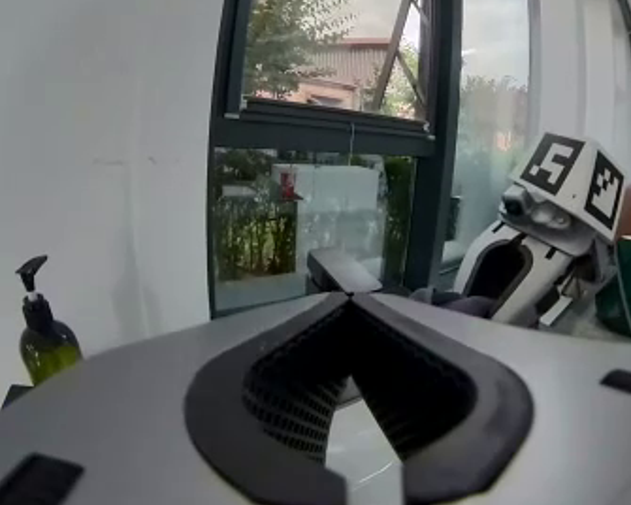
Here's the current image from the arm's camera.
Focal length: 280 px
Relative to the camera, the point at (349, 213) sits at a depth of 101.1 cm.
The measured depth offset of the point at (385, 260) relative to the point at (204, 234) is 77.5 cm.
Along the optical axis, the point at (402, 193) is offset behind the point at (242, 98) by 45.7 cm.
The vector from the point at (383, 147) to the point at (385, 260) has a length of 53.1 cm.
